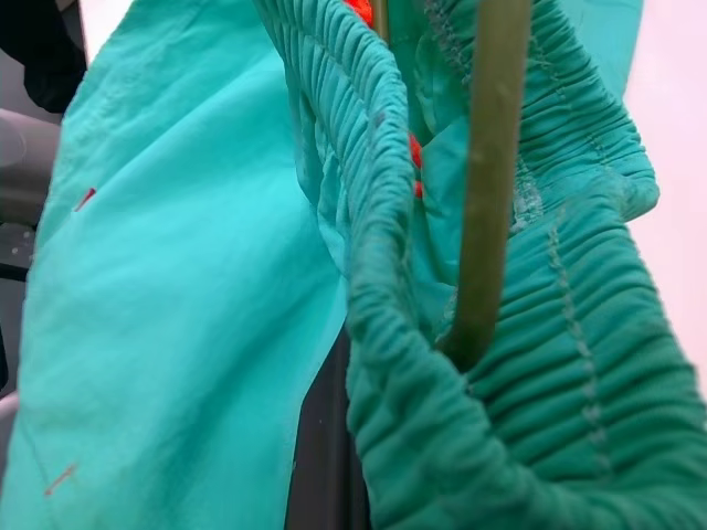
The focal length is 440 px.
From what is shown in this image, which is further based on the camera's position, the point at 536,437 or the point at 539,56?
the point at 539,56

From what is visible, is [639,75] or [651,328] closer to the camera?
[651,328]

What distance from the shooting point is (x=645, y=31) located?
0.716 feet

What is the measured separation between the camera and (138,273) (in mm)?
125

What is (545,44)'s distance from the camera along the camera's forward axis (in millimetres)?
84

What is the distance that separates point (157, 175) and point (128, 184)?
0.010 meters

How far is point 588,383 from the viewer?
6.1 centimetres

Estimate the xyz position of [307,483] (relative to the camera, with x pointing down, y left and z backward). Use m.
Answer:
(0.033, 0.006, -0.065)

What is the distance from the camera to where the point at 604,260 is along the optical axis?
0.063 m

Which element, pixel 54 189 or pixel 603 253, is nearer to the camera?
pixel 603 253

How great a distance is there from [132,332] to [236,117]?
0.076m

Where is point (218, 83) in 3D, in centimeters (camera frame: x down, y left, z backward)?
(-6.7, 4.8, -15.7)

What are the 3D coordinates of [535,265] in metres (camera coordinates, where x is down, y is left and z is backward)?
(0.000, -0.028, -0.065)

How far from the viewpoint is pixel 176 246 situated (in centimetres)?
12.7

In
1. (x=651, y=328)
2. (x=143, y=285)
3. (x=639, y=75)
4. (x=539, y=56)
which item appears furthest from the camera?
(x=639, y=75)

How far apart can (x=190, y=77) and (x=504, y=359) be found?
151 mm

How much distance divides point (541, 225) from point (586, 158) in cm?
2.9

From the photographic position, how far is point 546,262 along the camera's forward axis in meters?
0.065

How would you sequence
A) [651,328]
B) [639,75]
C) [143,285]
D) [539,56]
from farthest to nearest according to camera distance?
[639,75]
[143,285]
[539,56]
[651,328]

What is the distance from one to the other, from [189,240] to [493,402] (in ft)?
0.318

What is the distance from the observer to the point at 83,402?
11.2 centimetres

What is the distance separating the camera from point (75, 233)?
0.138m

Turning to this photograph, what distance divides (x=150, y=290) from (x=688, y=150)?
23.6cm
